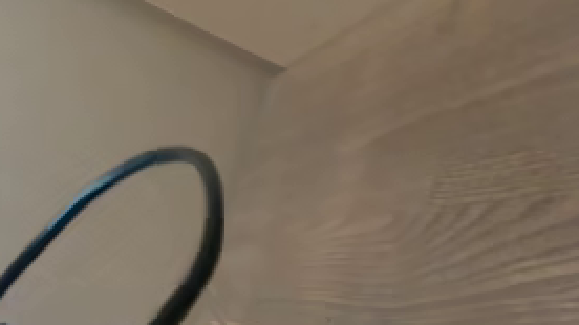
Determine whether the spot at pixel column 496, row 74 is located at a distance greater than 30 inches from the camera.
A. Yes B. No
B

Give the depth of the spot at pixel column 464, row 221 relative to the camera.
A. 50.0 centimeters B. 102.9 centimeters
A

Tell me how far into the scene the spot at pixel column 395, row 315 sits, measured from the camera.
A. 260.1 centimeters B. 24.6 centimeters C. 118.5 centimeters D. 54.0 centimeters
D

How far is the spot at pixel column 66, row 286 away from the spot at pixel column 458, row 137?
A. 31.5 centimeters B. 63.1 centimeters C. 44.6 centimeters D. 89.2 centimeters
B

